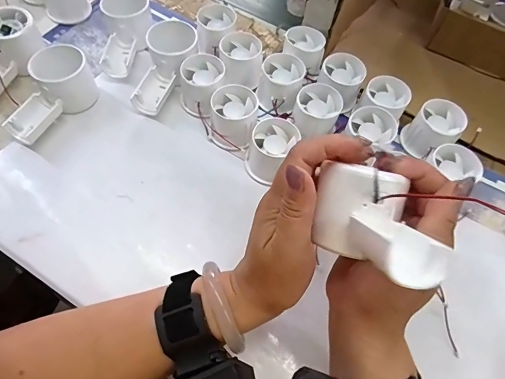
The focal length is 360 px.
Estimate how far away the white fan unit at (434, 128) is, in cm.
42.1
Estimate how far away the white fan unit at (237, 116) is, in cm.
41.1
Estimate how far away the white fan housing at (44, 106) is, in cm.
41.0
